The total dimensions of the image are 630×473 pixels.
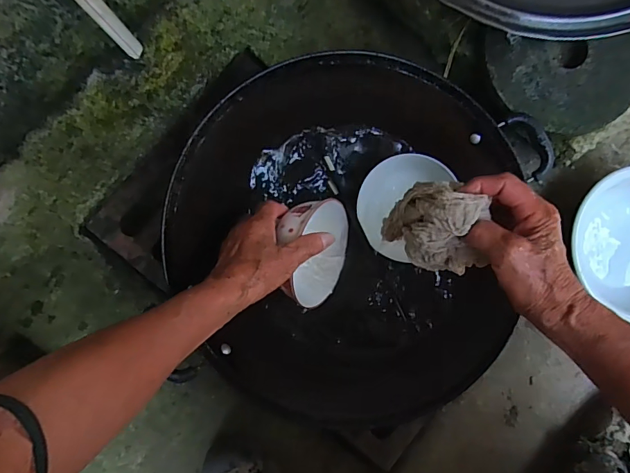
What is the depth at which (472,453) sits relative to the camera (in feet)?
1.79

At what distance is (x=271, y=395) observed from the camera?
0.45 metres

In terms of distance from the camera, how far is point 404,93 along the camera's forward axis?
46.9 centimetres

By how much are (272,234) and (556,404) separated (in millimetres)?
455

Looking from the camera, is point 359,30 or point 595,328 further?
point 359,30

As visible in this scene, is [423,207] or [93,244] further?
[93,244]

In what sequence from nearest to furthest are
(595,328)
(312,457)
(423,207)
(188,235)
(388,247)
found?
(595,328)
(423,207)
(188,235)
(388,247)
(312,457)

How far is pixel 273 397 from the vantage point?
45.4cm

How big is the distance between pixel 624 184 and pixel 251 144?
1.521 feet

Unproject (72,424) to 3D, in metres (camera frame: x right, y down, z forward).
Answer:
(-0.146, 0.114, 0.263)

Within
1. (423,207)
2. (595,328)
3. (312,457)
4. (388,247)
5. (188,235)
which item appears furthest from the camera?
(312,457)

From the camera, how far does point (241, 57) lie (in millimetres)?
557

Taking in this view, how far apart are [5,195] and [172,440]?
14.50 inches

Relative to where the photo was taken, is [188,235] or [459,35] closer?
[188,235]

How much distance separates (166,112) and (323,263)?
11.03 inches

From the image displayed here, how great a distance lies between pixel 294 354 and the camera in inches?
19.04

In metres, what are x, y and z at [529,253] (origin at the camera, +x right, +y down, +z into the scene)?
(0.160, 0.013, 0.298)

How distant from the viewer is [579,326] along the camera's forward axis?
0.951ft

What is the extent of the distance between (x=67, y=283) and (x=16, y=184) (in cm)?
13.5

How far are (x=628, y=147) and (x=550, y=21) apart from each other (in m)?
0.31

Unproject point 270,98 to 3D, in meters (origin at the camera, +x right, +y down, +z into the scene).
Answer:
(-0.048, -0.154, 0.466)

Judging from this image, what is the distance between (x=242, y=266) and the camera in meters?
0.38

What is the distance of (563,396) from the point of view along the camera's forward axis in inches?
21.32
